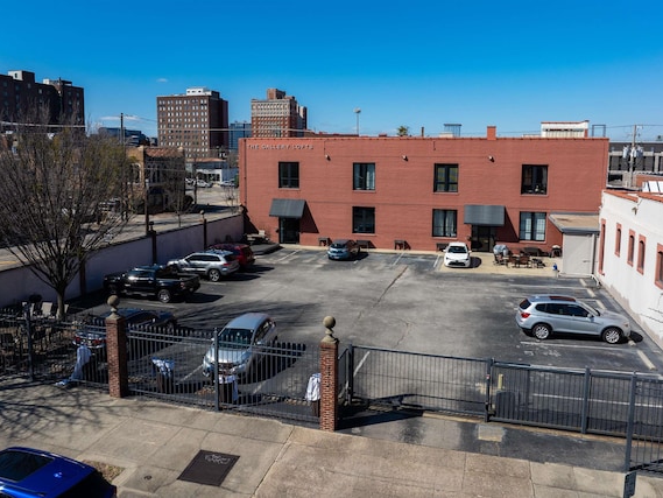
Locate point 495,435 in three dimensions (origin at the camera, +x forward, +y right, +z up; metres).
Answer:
(13.09, 3.81, -4.32)

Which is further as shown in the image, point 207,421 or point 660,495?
point 207,421

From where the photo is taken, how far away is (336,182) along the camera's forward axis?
45842mm

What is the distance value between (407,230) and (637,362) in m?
26.5

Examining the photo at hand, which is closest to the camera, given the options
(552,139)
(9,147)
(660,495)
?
(660,495)

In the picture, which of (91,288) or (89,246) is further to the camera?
(91,288)

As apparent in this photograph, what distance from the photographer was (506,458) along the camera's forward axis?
39.3 feet

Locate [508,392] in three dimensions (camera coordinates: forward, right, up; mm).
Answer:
(13838, 4339, -3509)

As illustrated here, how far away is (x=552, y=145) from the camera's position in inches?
1601

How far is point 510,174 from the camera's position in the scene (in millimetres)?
41864

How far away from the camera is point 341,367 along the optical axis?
48.8 feet

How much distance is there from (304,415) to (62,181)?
1284cm

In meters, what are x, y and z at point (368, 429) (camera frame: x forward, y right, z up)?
(13.40, 0.88, -4.28)

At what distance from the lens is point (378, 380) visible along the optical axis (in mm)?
16652

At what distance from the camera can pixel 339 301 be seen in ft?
90.4

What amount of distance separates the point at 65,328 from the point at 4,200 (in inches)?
275

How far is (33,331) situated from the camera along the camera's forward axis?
17107 mm

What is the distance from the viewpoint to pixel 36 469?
8.69 meters

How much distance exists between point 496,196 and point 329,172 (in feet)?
43.6

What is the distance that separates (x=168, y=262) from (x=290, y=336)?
44.8 ft

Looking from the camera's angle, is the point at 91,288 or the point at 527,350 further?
the point at 91,288

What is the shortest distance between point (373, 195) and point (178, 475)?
116 ft

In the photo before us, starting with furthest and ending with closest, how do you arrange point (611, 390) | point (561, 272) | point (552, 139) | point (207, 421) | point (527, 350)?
point (552, 139) > point (561, 272) > point (527, 350) > point (611, 390) > point (207, 421)
